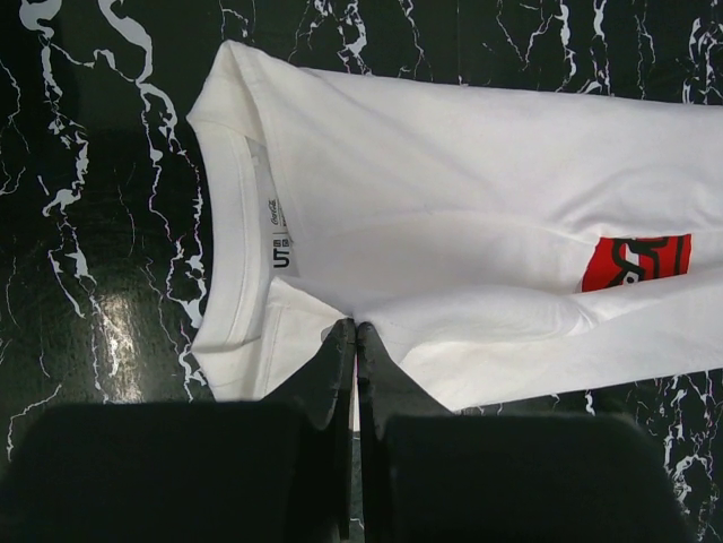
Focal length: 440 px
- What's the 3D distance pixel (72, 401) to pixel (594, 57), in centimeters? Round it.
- approx. 45cm
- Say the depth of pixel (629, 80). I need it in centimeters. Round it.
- approx. 36cm
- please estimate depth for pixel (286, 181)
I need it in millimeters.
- approx. 285mm
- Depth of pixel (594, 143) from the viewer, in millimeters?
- approx. 352mm
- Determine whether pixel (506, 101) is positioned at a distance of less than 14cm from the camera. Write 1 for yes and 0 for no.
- 0
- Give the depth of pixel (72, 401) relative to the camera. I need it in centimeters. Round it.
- approx. 27cm
